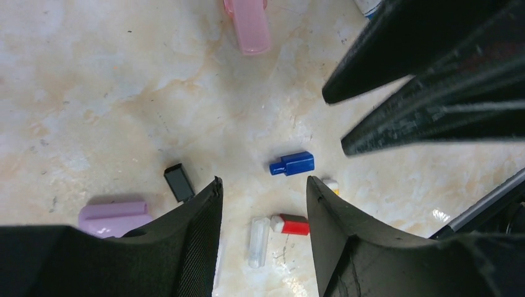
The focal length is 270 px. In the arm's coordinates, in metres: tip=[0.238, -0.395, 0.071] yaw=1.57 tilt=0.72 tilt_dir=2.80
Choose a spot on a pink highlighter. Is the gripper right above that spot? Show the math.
Pink highlighter: at (248, 26)
Spot straight below the gripper: (246, 160)
Gap right in the image ≈ -0.001 m
Gap up in the image ≈ 0.090 m
Image right, in the arm's axes = (cos(yaw), sin(yaw)) = (cos(1.57), sin(1.57)) = (0.001, 1.000)
Image up, in the arm's axes = (-sin(yaw), cos(yaw)) = (-1.000, 0.001)
Move = gap right * image right + gap up * image up = -0.001 * (0.001, 1.000) + 0.090 * (-1.000, 0.001) = (-0.090, -0.001) m
Target = tip + move = (0.238, -0.395) + (-0.090, -0.001) = (0.148, -0.396) m
Distance to move = sqrt((-0.090)^2 + (-0.001)^2) = 0.090 m
Lined up (within 0.02 m)? 0.090 >= 0.02, so no
